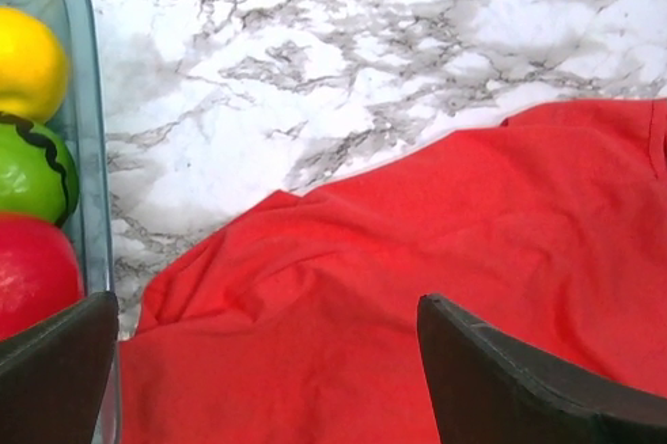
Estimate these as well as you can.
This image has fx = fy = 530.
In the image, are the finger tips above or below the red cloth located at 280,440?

above

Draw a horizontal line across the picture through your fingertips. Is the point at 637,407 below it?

yes

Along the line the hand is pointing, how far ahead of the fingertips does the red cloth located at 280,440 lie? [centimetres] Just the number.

4.1

